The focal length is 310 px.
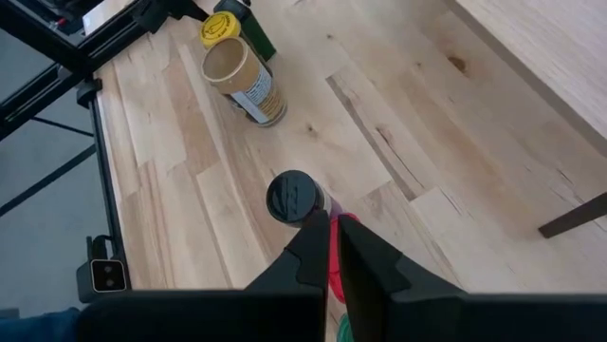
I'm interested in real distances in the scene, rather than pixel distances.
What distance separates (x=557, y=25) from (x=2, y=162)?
301.8 cm

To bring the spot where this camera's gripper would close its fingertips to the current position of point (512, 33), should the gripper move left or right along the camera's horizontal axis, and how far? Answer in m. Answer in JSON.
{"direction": "right", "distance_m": 0.122}

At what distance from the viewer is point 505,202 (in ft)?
0.97

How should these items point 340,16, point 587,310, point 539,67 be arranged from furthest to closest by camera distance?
point 340,16 > point 539,67 > point 587,310

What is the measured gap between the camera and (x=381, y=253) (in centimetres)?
7.5

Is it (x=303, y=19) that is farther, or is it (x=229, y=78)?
(x=303, y=19)

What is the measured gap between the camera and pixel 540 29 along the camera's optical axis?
0.619ft

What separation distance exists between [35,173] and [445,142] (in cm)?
252.6

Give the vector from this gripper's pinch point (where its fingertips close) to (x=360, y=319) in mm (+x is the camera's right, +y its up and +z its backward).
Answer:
(4, -18, 32)

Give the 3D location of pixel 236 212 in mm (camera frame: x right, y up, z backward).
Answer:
(-86, -48, -391)

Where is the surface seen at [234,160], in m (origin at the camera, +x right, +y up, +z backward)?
(-0.095, 0.019, -0.419)

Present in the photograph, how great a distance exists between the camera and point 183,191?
0.43 m

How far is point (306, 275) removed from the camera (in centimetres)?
6.3

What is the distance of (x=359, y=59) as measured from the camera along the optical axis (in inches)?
15.85

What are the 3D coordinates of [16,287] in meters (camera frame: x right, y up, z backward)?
(-1.597, -0.625, -1.692)

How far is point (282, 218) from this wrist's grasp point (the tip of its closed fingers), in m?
0.14

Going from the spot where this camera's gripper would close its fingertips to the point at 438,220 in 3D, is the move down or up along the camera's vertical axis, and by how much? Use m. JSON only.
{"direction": "down", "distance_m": 0.028}

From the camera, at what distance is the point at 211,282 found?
1.220 ft

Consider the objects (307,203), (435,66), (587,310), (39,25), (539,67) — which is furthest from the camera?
(39,25)

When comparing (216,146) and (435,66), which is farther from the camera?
(216,146)

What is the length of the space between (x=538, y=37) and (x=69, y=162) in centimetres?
232.7

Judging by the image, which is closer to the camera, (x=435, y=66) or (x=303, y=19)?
(x=435, y=66)

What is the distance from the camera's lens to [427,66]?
14.45 inches

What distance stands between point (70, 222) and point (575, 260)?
2128 mm

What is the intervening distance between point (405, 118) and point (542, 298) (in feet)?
1.12

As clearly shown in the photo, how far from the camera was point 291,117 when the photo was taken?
0.41 m

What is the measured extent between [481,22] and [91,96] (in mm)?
640
